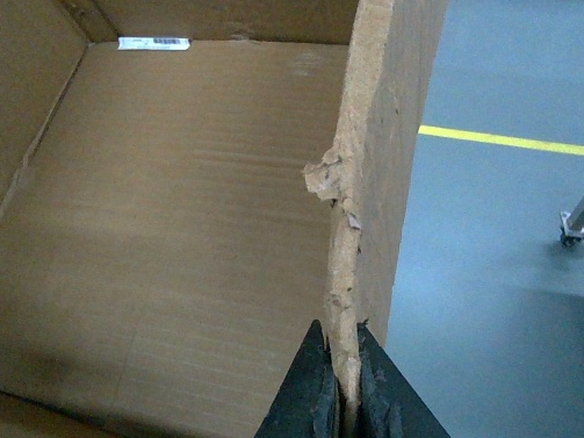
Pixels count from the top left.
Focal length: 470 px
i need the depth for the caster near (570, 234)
approx. 130.4 centimeters

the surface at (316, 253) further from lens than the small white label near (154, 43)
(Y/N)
N

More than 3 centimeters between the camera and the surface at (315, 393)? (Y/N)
Y

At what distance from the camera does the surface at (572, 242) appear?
approx. 135.2 centimeters

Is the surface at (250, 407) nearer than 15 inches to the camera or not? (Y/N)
Y

